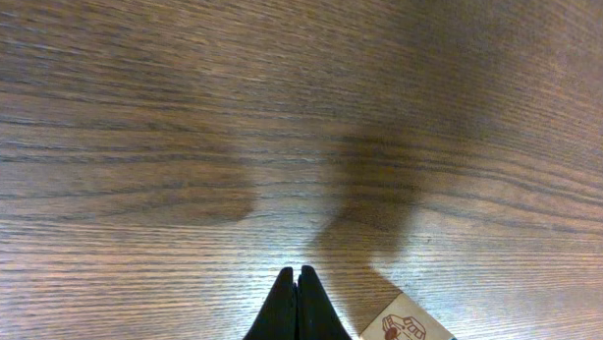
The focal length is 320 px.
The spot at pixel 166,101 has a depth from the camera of 0.093 m.
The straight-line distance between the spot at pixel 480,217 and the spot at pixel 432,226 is 0.032 m.
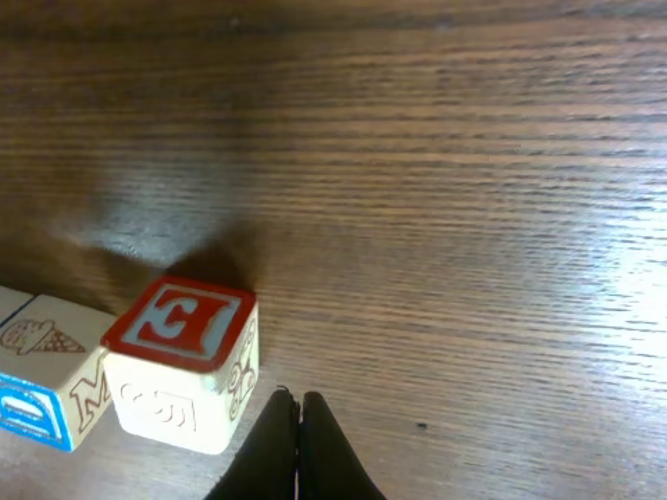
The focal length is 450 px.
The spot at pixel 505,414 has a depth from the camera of 0.125 m.
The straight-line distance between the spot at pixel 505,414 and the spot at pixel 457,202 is 0.065 m.
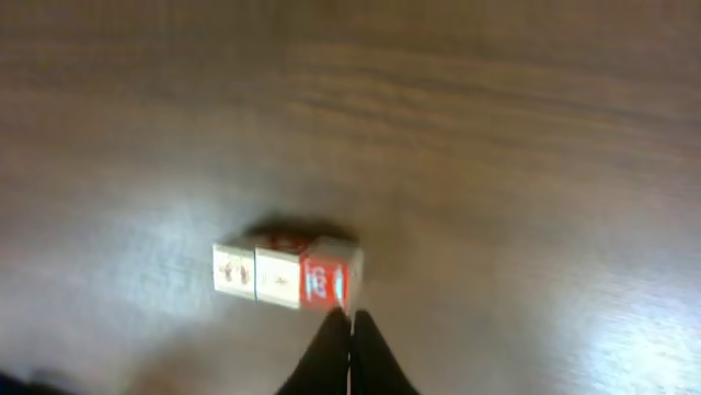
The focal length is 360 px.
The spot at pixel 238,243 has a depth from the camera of 0.239 m.
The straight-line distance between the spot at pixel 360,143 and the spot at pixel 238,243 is 0.106 m.
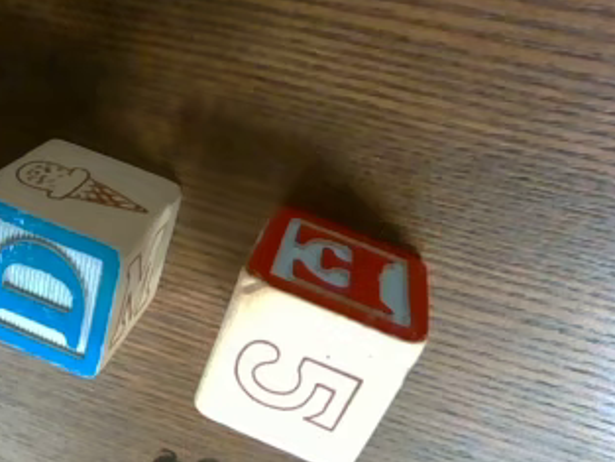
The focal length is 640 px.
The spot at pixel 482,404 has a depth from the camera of 0.137 m.
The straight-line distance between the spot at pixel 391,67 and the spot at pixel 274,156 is 0.026 m.
